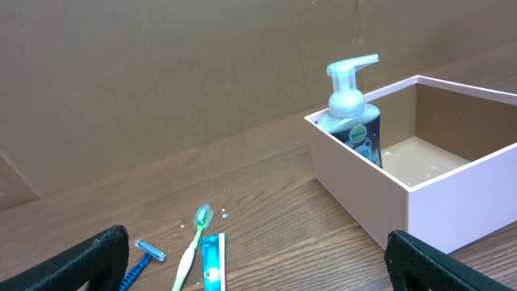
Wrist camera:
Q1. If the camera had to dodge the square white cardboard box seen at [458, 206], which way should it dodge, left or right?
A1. left

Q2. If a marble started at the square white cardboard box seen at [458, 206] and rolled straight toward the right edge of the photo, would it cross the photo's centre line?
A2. no

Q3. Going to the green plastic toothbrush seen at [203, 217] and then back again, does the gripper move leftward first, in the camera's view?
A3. yes

